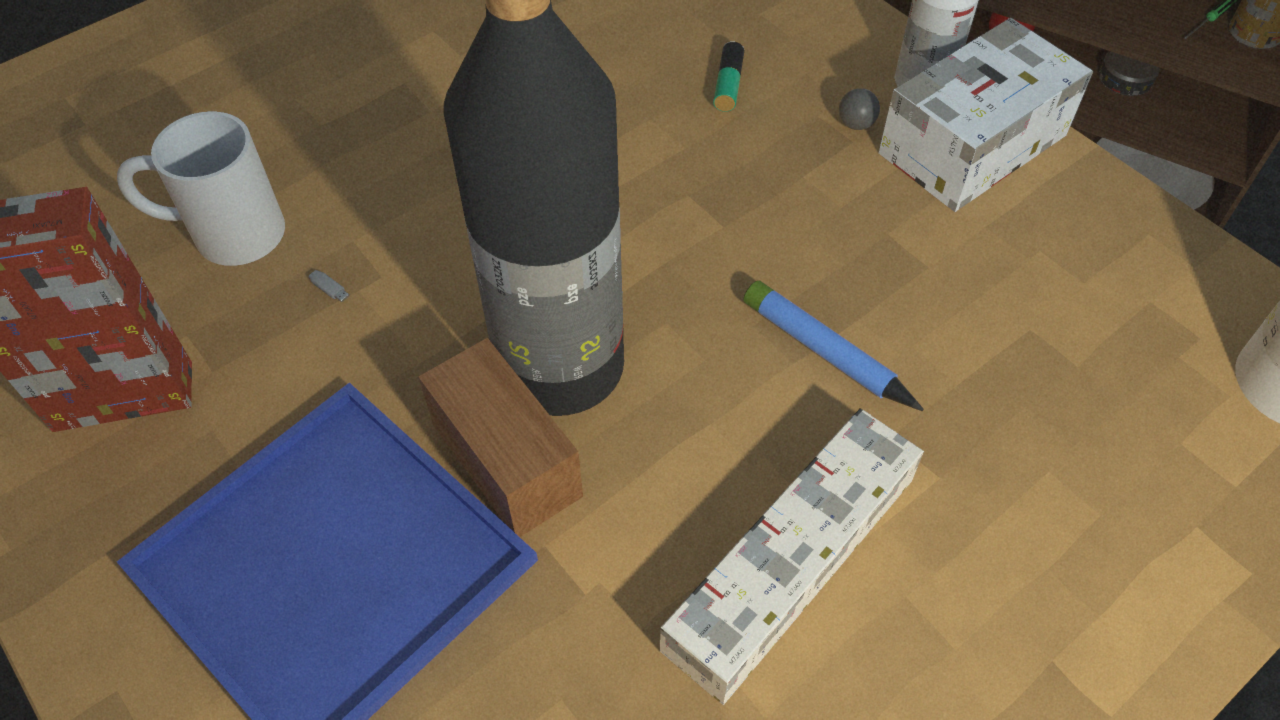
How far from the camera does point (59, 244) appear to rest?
595mm

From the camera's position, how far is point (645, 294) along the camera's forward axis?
0.789 meters

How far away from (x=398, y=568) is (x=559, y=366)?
0.156 meters

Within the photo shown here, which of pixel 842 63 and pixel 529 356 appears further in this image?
pixel 842 63

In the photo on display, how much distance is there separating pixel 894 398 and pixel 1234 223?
1597 mm

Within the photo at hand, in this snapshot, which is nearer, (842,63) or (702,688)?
(702,688)

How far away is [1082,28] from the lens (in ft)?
5.303

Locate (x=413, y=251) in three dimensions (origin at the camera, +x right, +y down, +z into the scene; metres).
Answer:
(-0.166, -0.080, 0.813)

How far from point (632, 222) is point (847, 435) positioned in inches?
9.86

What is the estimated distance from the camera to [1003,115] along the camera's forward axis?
2.608ft

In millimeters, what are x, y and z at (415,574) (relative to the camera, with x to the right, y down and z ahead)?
(-135, 129, 665)

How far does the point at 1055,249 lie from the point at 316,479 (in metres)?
0.543

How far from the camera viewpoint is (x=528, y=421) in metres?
0.662

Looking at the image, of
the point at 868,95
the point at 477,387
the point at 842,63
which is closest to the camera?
the point at 477,387

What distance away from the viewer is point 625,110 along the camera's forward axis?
2.939ft

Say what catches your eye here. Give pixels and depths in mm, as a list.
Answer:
- mug (219,201): 753 mm
- block (503,437): 656 mm

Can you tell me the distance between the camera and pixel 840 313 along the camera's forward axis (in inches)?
30.63

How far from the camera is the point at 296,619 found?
0.649m
